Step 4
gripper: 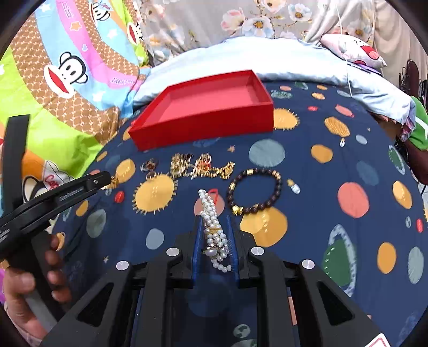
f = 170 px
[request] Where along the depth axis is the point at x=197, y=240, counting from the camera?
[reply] The distance from the camera to the point at x=197, y=240 is 8.6 cm.
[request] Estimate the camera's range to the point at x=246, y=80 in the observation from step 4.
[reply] The camera depth at the point at x=246, y=80 in the observation from step 4 is 37.8 cm.
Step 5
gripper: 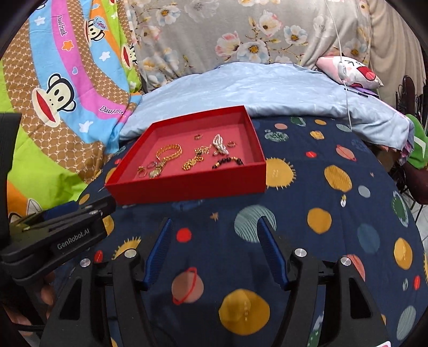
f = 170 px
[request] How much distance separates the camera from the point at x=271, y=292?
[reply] From the viewpoint of this photo, the point at x=271, y=292 is 12.3 cm away.
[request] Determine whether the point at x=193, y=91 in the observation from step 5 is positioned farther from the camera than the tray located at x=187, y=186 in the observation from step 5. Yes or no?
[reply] yes
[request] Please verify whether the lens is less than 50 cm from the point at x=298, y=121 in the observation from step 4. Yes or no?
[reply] yes
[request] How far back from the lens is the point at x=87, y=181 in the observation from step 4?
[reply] The camera sees the point at x=87, y=181 in the observation from step 4 at a depth of 11.8 cm.
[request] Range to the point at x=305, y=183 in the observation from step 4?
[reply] In camera coordinates, the point at x=305, y=183 in the observation from step 4 has a depth of 17.2 cm.
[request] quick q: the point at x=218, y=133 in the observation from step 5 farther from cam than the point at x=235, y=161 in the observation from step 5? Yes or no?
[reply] yes
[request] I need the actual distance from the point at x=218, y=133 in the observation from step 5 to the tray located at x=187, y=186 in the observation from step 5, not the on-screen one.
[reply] In the real scene, the point at x=218, y=133 in the observation from step 5 and the tray located at x=187, y=186 in the observation from step 5 are separated by 20.6 cm, point to point.
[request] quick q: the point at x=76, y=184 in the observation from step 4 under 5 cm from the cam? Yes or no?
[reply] no
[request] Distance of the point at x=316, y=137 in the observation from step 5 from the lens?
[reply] The point at x=316, y=137 in the observation from step 5 is at a depth of 30.0 cm.
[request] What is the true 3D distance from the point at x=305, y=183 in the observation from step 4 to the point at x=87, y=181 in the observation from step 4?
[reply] The real-world distance between the point at x=305, y=183 in the observation from step 4 and the point at x=87, y=181 in the observation from step 4 is approximately 22.8 cm.
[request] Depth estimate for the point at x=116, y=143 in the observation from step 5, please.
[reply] The image puts the point at x=116, y=143 in the observation from step 5 at a depth of 44.9 cm.
